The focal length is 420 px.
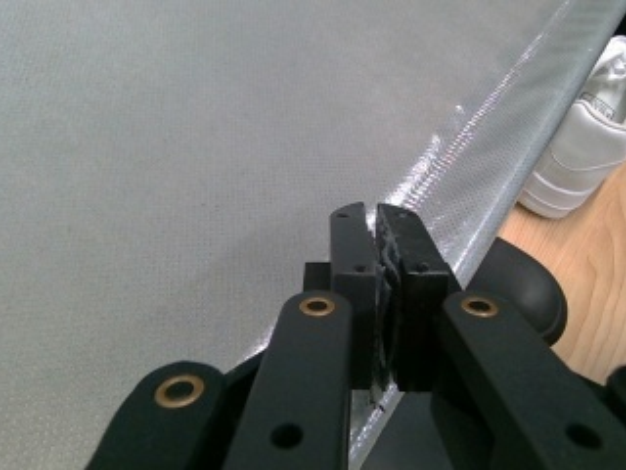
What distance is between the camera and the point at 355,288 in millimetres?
82

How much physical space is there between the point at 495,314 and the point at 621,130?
1.060 feet

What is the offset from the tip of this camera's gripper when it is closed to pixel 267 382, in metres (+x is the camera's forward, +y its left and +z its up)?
(-0.055, 0.021, -0.014)

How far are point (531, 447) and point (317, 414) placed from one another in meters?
0.02

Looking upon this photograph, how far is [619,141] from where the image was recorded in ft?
1.02

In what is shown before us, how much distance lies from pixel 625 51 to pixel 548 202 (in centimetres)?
16.2

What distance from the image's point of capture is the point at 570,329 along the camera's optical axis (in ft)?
1.10

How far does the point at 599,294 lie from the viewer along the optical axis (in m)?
0.36

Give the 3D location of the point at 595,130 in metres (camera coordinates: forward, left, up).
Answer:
(0.311, -0.214, 0.079)

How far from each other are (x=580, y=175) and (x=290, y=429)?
1.218 feet

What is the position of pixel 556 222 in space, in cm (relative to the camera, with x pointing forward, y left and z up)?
(38.9, -22.9, 1.2)

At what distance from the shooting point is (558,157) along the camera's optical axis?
1.098 feet

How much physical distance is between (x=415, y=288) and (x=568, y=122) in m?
0.31

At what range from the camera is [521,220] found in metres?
0.38

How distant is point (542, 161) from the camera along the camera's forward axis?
34.6 centimetres

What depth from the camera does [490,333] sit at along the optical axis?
0.07m

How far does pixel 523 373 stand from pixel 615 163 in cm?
35.9

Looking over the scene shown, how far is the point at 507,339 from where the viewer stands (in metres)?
0.06

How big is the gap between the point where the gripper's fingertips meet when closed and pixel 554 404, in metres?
0.07

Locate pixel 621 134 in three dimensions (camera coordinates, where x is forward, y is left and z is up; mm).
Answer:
(308, -232, 76)
